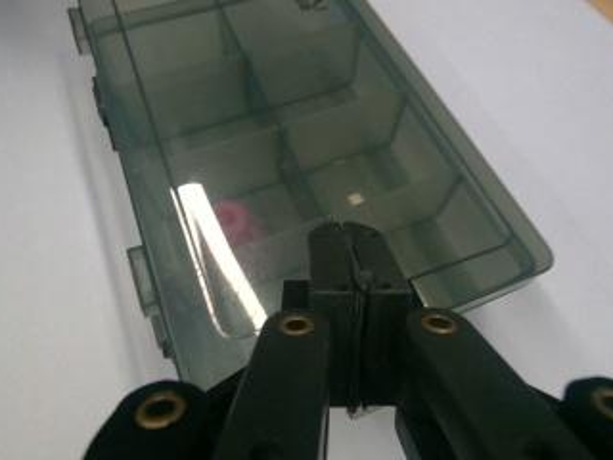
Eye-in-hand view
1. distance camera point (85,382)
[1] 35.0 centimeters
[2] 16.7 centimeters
[2]
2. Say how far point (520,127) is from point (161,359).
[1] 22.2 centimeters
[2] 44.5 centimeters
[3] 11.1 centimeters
[1]
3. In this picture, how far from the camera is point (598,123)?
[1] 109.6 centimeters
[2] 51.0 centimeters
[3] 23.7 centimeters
[3]
